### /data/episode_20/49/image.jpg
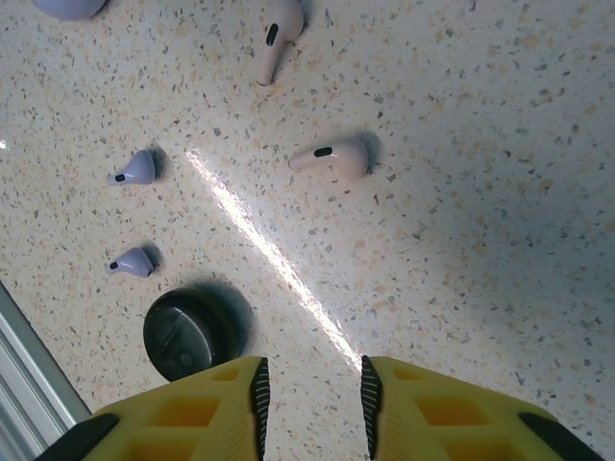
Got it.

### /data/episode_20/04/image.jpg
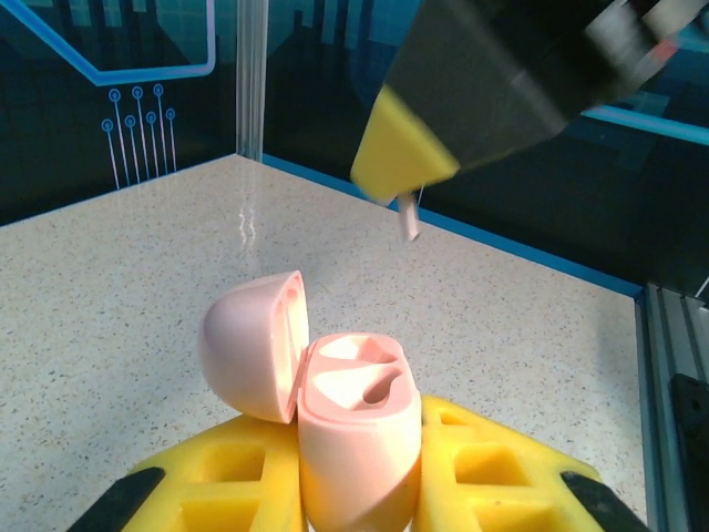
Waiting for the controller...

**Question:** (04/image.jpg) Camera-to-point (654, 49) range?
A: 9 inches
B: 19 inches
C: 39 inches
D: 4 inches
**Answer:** D

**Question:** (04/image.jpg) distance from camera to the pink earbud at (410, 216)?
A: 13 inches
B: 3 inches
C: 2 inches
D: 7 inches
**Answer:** D

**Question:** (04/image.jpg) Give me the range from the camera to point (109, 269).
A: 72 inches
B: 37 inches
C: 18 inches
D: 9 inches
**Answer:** C

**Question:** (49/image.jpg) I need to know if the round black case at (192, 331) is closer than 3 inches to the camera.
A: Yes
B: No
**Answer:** B

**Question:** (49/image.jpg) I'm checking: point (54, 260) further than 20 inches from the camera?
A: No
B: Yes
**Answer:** A

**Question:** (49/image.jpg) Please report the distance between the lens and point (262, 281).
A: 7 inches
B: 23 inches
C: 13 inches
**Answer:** A

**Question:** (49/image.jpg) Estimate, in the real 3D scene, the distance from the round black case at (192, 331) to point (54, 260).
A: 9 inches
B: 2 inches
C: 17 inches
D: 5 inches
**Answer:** D

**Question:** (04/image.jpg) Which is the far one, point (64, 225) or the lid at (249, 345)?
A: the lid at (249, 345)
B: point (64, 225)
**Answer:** B

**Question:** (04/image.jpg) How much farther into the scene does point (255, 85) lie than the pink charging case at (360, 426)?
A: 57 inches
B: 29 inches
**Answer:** B

